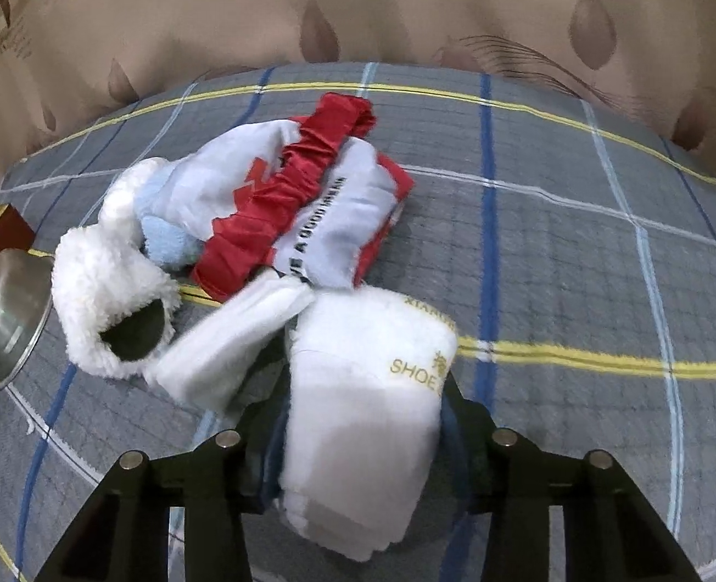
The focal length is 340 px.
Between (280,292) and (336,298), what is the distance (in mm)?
18

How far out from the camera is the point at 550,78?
0.24 meters

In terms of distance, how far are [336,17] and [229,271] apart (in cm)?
27.1

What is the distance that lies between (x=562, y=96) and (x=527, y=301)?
0.24 metres

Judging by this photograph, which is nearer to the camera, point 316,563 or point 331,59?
point 316,563

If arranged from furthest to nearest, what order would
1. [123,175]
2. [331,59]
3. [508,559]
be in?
1. [331,59]
2. [123,175]
3. [508,559]

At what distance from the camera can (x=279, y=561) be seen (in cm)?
8.8

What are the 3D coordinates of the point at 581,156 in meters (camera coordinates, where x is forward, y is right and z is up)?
(0.199, 0.168, 0.101)

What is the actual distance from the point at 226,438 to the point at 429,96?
0.27 m

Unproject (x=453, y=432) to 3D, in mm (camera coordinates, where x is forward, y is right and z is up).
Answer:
(84, 26, -39)

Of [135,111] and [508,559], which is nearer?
[508,559]

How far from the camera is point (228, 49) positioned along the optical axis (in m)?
0.28

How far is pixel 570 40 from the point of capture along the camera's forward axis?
0.20 m

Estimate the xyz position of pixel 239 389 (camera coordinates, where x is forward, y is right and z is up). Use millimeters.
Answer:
(127, -48, -40)

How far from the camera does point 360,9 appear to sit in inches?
8.79

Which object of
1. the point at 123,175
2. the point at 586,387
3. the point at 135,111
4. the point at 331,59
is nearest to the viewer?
the point at 586,387

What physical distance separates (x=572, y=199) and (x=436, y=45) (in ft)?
0.64

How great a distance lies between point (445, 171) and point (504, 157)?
0.05 m

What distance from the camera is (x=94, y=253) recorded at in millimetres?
119

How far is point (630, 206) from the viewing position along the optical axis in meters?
0.17

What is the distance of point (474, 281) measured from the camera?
0.15 m

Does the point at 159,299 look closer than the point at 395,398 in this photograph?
No

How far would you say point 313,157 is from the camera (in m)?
0.13
